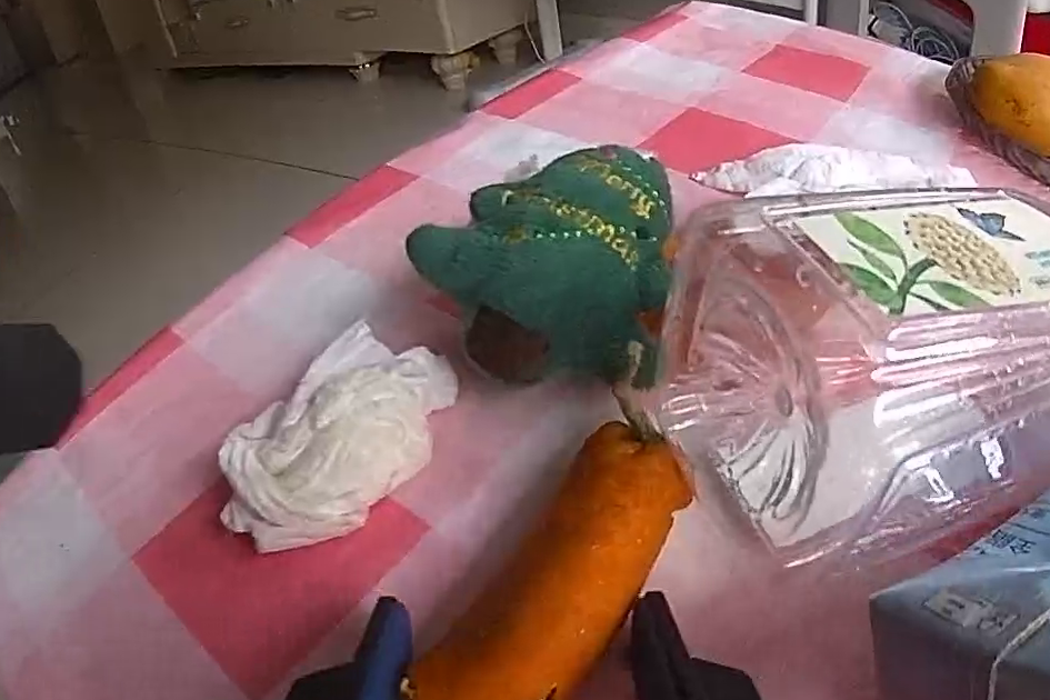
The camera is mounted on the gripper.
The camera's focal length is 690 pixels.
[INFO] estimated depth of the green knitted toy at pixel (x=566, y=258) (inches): 5.6
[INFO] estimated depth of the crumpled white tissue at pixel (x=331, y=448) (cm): 14.6
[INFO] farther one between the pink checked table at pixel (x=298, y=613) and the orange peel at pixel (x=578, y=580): pink checked table
